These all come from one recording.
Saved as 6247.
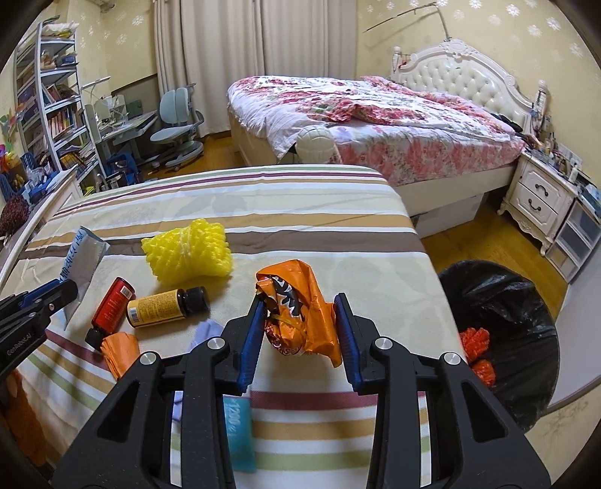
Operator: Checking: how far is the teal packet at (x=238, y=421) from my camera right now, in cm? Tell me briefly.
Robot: About 10.1 cm.
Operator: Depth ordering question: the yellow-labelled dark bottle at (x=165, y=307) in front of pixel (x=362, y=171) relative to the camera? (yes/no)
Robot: Yes.
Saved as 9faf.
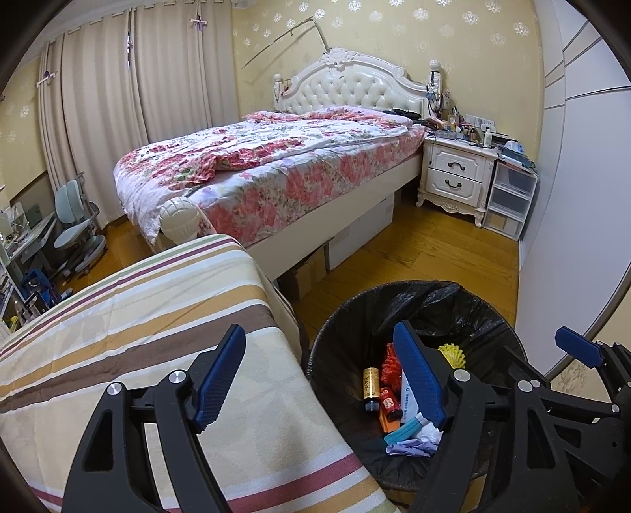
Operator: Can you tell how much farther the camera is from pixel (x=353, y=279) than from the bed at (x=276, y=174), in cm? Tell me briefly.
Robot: Approximately 50.4 cm.
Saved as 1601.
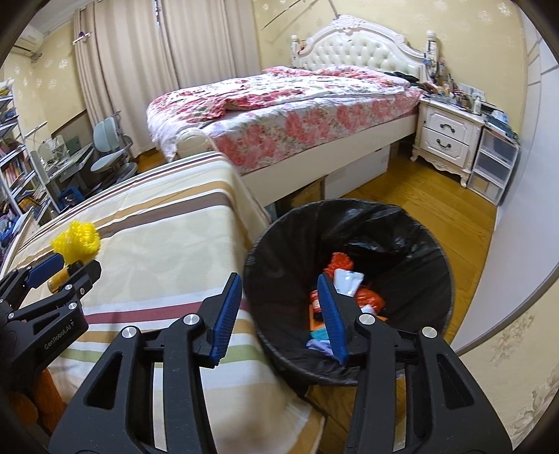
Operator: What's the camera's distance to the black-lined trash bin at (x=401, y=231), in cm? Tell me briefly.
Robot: 28.8 cm, roughly.
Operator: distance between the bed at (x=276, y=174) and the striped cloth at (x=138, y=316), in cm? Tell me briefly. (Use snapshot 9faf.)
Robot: About 54.9 cm, straight-line.
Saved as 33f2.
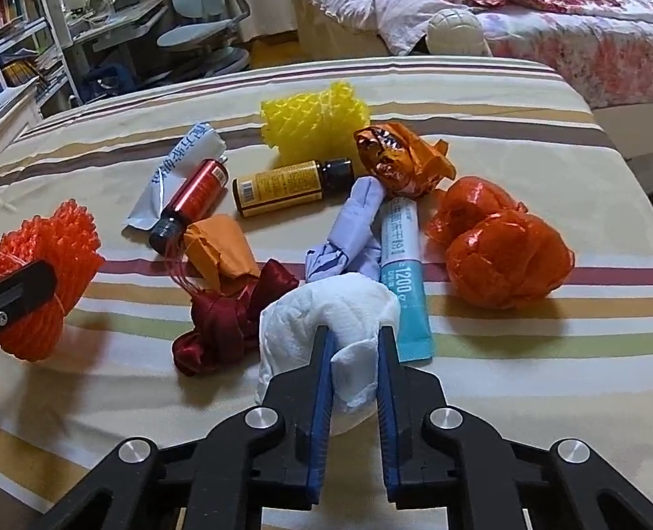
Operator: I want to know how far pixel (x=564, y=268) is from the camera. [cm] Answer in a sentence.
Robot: I'd say 14.8 cm.
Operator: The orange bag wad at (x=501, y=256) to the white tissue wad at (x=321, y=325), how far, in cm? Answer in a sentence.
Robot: The distance is about 7.8 cm.
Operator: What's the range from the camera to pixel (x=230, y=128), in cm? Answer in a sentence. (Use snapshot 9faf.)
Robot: It's about 181.3 cm away.
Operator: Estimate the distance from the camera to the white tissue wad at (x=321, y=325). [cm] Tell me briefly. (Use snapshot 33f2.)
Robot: Roughly 12.0 cm from the viewpoint.
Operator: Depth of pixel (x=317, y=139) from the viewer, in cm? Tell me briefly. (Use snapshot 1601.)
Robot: Somewhere near 83.6 cm.
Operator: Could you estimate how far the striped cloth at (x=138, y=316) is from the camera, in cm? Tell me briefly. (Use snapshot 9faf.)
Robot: Depth: 20.5 cm.
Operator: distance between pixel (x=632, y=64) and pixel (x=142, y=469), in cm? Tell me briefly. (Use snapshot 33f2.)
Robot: Just about 100.3 cm.
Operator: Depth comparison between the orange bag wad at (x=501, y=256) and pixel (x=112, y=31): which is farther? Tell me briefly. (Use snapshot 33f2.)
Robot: Pixel (x=112, y=31), by depth.
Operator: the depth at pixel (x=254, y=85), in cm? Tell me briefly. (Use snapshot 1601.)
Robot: About 114.8 cm.
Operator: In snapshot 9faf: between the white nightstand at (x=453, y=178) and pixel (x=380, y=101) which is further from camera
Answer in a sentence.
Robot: That would be pixel (x=380, y=101).
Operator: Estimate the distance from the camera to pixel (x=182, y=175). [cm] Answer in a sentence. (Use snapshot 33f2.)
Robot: I'd estimate 26.6 cm.
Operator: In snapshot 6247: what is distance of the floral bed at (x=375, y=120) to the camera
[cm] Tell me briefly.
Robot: About 61.0 cm.
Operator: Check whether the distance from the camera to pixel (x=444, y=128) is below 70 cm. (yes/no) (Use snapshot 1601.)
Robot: No.
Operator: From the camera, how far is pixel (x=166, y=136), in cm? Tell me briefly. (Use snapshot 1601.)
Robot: Estimated at 58.9 cm.
